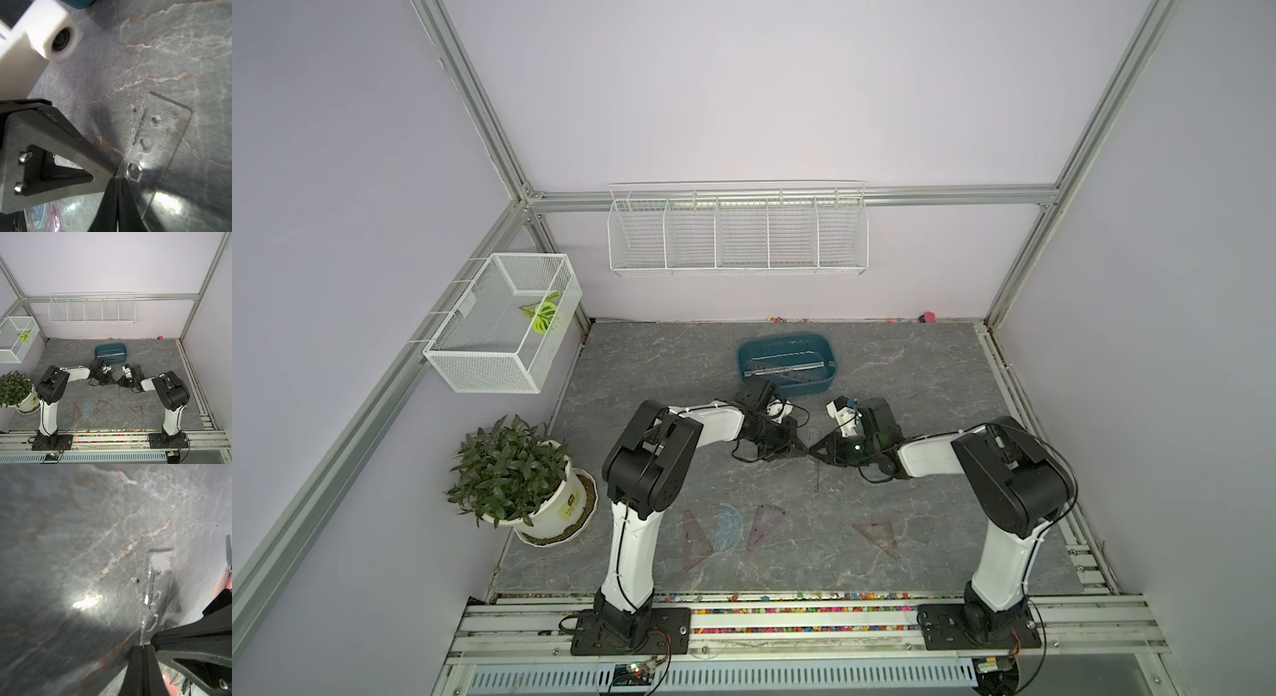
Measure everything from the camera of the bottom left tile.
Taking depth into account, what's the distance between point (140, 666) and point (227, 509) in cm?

19.8

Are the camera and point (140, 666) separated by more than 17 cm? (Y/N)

N

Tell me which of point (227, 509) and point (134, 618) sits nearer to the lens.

point (134, 618)

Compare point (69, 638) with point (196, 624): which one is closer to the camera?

point (69, 638)

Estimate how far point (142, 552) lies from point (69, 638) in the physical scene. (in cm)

4.9

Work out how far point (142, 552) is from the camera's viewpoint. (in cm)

6.8

